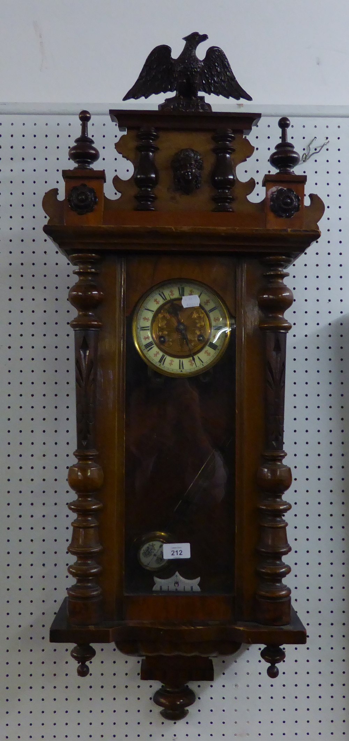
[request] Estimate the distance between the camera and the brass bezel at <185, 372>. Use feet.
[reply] roughly 4.2 ft
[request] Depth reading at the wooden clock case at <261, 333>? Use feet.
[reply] roughly 4.2 ft
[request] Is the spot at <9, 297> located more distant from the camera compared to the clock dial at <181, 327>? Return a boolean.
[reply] true
